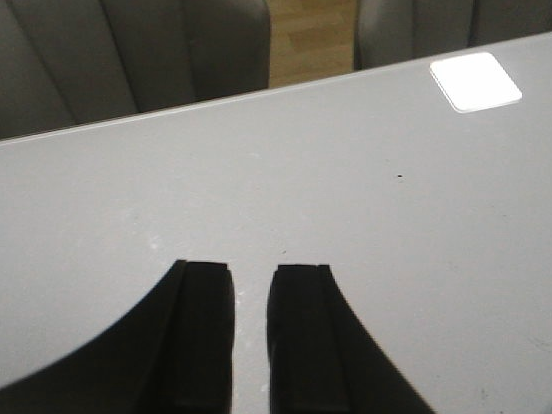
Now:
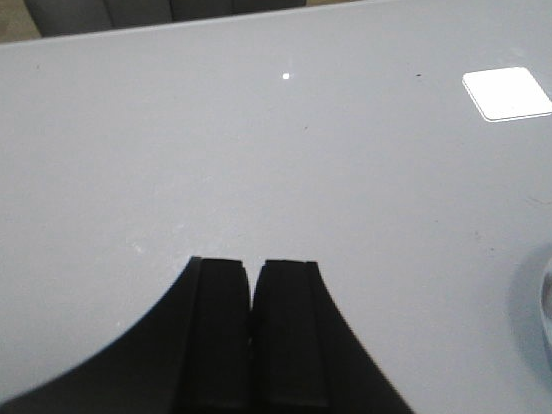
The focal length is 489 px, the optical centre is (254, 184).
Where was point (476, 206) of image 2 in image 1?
[476, 354]
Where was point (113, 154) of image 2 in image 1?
[69, 299]
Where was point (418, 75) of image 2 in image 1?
[400, 174]
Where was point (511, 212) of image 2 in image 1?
[514, 361]
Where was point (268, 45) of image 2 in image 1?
[235, 139]
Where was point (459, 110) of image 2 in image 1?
[447, 220]
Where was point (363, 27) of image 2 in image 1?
[336, 111]
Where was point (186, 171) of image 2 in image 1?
hidden
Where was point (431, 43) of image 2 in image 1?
[410, 130]
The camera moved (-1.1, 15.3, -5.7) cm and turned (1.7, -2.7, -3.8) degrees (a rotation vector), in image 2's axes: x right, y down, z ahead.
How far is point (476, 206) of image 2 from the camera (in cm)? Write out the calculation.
Match in image 1: (476, 354)
Lens distortion: small
Corrected for the turn = (476, 354) rotated by (-1.7, 2.7, 3.8) degrees = (494, 390)
Parallax in y = 390 - 206 = 184 px
Pixels from centre = 390 - 184 = 206 px
Depth = (focal length * move down - pixels from centre * move ahead) / parallax = (489 * 15.3 - 206 * (-5.7)) / 184 = (7481.7 - (-1174.2)) / 184 = 8655.9 / 184 = 47.0 cm
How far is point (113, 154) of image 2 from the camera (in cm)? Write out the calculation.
Match in image 1: (69, 299)
Lens distortion: small
Corrected for the turn = (69, 299) rotated by (-1.7, 2.7, 3.8) degrees = (86, 301)
Parallax in y = 301 - 154 = 147 px
Pixels from centre = 301 - 184 = 117 px
Depth = (focal length * move down - pixels from centre * move ahead) / parallax = (489 * 15.3 - 117 * (-5.7)) / 147 = (7481.7 - (-666.9)) / 147 = 8148.6 / 147 = 55.4 cm
